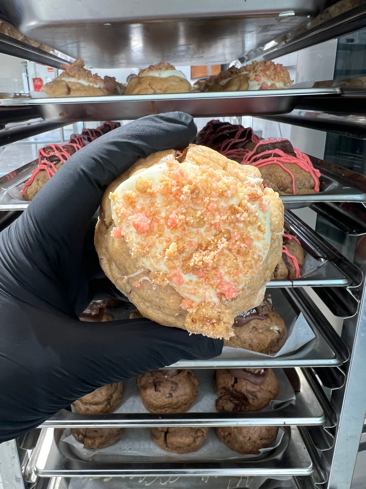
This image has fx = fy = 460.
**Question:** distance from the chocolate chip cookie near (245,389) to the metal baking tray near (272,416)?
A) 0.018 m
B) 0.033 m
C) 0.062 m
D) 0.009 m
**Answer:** C

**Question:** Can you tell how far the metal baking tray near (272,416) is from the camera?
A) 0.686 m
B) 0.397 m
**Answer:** A

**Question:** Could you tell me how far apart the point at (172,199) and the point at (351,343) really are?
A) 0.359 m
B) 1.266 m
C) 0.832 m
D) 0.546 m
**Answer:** A

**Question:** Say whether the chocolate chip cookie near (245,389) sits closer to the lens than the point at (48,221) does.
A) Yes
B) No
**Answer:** B

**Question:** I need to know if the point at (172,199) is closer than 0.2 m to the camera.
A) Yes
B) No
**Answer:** B

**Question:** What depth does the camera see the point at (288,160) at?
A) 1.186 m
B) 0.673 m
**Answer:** B

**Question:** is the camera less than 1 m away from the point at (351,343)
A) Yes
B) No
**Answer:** A

